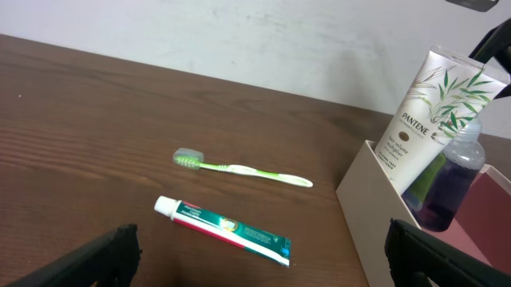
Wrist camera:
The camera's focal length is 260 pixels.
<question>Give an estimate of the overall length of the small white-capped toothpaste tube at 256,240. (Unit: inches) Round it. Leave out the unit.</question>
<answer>6</answer>
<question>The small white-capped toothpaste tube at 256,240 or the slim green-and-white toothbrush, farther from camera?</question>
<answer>slim green-and-white toothbrush</answer>
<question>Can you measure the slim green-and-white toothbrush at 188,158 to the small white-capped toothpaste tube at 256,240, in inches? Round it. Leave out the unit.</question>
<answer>5</answer>
